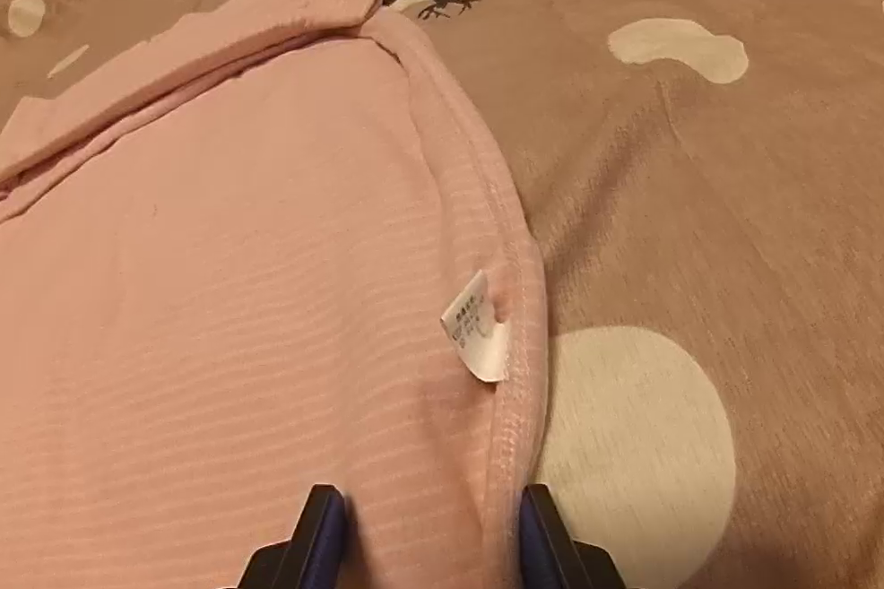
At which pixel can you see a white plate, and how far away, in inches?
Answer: I can't spot any white plate.
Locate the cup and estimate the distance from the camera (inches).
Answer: I don't see any cup in this image.
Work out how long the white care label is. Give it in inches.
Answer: 0.9 inches
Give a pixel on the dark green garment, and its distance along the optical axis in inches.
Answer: I don't see the dark green garment anywhere in the frame.
